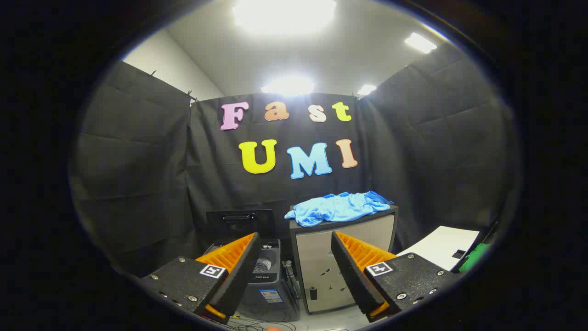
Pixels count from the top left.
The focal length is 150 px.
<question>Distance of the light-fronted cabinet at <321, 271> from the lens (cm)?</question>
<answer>43 centimeters.</answer>
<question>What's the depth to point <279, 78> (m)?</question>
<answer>2.51 meters.</answer>
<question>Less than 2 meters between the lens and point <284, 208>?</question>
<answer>Yes.</answer>
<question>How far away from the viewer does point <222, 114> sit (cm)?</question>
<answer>121 centimeters.</answer>
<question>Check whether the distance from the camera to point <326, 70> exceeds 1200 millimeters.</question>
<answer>Yes.</answer>
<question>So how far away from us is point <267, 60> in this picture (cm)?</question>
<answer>191 centimeters.</answer>
